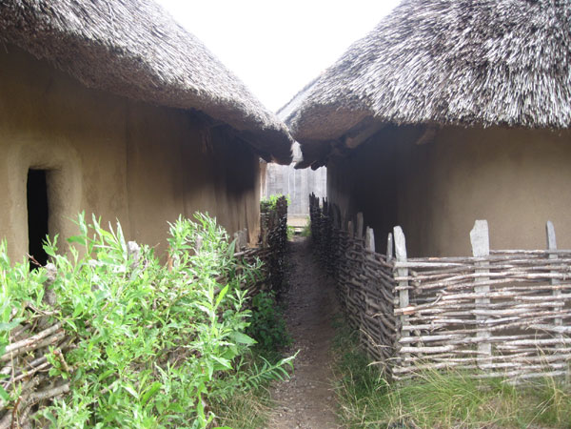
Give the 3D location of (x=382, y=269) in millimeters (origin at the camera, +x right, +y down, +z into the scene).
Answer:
(777, 440, 3525)

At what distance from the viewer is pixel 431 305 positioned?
305 centimetres

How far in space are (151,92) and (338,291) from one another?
3958 millimetres

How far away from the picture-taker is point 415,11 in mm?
4262

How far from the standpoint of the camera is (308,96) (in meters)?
4.78

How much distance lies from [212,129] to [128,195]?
2517mm

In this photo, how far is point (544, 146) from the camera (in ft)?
11.5

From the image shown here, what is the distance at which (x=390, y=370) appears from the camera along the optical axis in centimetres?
324

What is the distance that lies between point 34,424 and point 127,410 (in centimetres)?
30

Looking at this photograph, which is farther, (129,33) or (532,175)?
(532,175)

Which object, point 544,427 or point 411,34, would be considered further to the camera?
point 411,34

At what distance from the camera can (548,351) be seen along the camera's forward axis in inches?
124

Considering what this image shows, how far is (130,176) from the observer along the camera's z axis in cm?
355

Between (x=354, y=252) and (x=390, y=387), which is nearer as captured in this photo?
(x=390, y=387)

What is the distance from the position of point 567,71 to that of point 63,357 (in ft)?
12.0

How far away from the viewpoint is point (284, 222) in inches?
401

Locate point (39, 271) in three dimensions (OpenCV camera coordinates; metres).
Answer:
(-0.84, 0.19, 1.49)

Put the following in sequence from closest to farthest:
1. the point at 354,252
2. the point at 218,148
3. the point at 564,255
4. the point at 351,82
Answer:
the point at 564,255, the point at 351,82, the point at 354,252, the point at 218,148

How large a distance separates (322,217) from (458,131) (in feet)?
18.9

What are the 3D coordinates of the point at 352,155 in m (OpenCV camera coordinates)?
(1.15, -1.01, 7.52)

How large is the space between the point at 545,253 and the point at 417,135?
1.73 metres

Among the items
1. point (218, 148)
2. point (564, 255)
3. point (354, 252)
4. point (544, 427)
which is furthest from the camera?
point (218, 148)

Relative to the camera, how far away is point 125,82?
2848 mm
